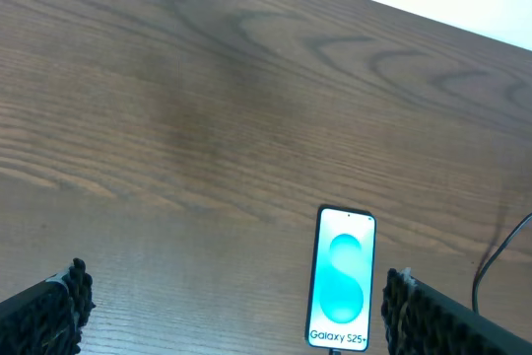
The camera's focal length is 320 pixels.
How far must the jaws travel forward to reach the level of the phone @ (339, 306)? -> Roughly 19.8 centimetres
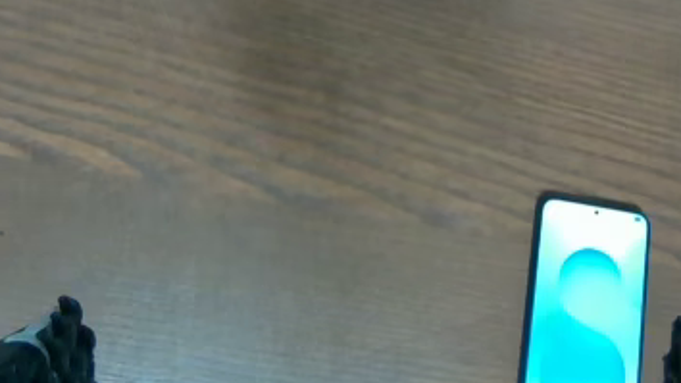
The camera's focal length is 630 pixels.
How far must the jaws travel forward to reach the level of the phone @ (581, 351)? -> Roughly 21.1 centimetres
